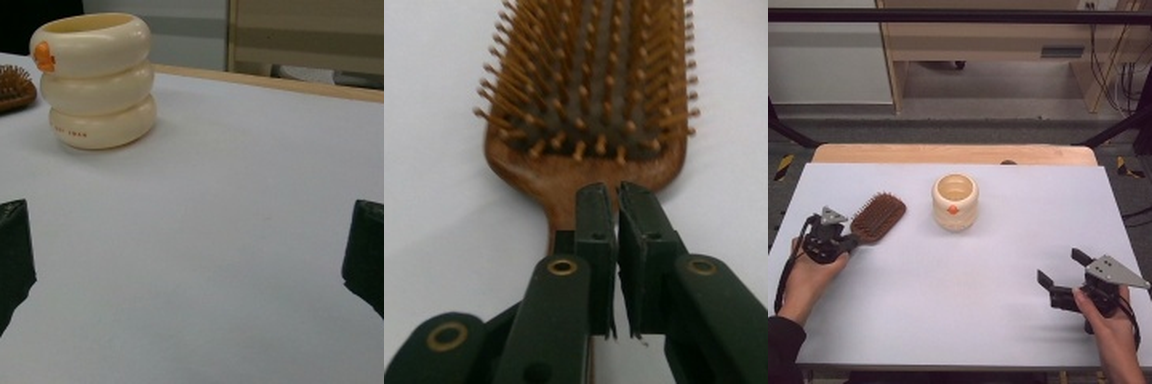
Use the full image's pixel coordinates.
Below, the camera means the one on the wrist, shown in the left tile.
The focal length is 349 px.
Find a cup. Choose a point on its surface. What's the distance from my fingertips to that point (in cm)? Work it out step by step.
Where the fingertips would meet: at (183, 211), depth ~ 11.2 cm
Cup: at (95, 79), depth ~ 27.8 cm
Forward = object depth - fingertip depth = 27.8 - 11.2 = 16.6 cm
Right of the fingertips ~ -5.7 cm
Down from the fingertips ~ -9.6 cm
Distance = sqrt(forward**2 + right**2 + down**2) = sqrt(16.6**2 + (-5.7)**2 + (-9.6)**2) = 20.0 cm
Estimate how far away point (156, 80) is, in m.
0.463
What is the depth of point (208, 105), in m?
0.384
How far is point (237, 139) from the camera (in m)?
0.314
